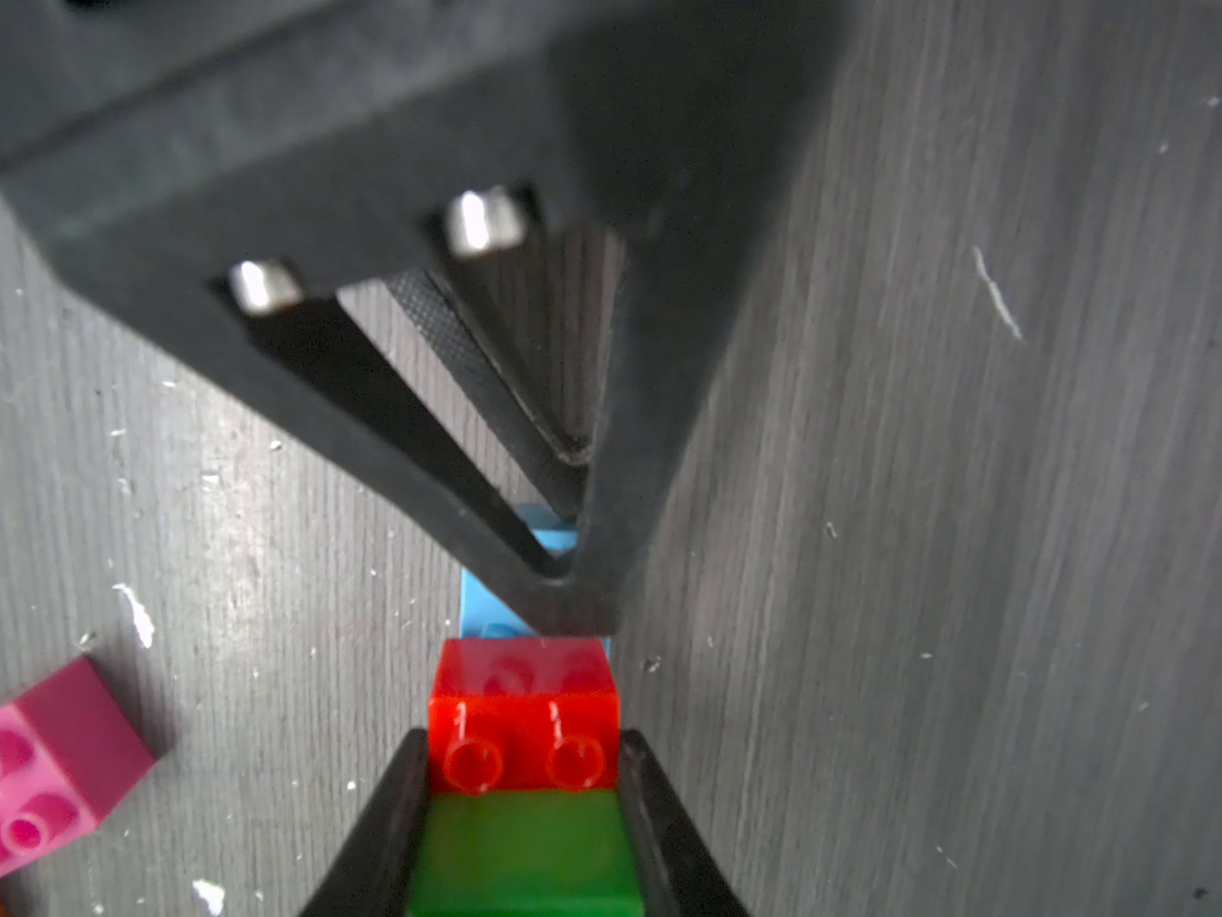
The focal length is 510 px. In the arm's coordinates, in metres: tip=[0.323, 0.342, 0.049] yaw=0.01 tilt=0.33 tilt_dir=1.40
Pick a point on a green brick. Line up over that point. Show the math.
Green brick: at (524, 850)
Spot straight below the gripper: (547, 754)
Error right in the image ≈ -0.005 m
Error up in the image ≈ 0.002 m
Image right, in the arm's axes = (cos(yaw), sin(yaw)) = (cos(0.01), sin(0.01)) = (1.000, 0.010)
Image up, in the arm's axes = (-sin(yaw), cos(yaw)) = (-0.010, 1.000)
Move = error right × image right + error up × image up = -0.005 × (1.000, 0.010) + 0.002 × (-0.010, 1.000) = (-0.005, 0.002) m
Target = tip + move = (0.323, 0.342) + (-0.005, 0.002) = (0.318, 0.344) m
Length of the move = √((-0.005)² + 0.002²) = 0.005 m
Lined up to begin with (within 0.02 m)? 0.005 < 0.02, so yes
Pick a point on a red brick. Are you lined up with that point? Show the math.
Red brick: at (524, 697)
Spot straight below the gripper: (547, 754)
Error right in the image ≈ -0.005 m
Error up in the image ≈ 0.018 m
Image right, in the arm's axes = (cos(yaw), sin(yaw)) = (cos(0.01), sin(0.01)) = (1.000, 0.010)
Image up, in the arm's axes = (-sin(yaw), cos(yaw)) = (-0.010, 1.000)
Move = error right × image right + error up × image up = -0.005 × (1.000, 0.010) + 0.018 × (-0.010, 1.000) = (-0.005, 0.018) m
Target = tip + move = (0.323, 0.342) + (-0.005, 0.018) = (0.318, 0.360) m
Length of the move = √((-0.005)² + 0.018²) = 0.019 m
Lined up (within 0.02 m)? 0.019 < 0.02, so yes
